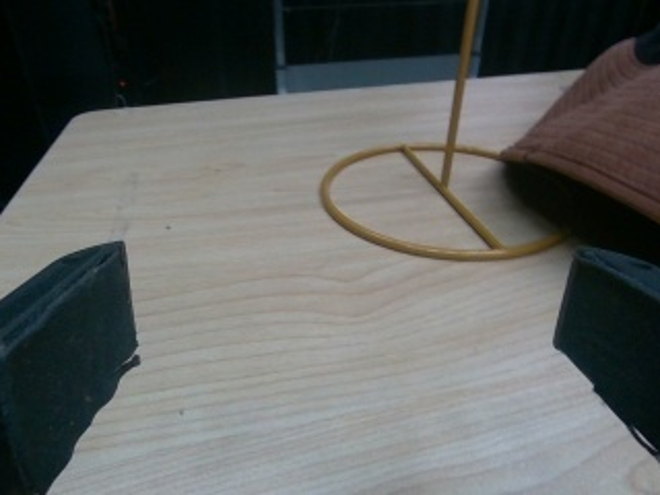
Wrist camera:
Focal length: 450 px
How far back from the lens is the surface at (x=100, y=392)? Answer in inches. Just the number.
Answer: 2.9
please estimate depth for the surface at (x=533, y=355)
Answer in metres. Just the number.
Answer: 0.180
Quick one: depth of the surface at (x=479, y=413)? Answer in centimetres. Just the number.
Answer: 15.7
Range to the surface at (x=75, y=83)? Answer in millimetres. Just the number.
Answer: 1159
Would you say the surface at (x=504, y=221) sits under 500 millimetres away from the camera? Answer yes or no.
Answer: Yes
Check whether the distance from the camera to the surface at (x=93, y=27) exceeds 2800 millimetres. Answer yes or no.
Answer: No
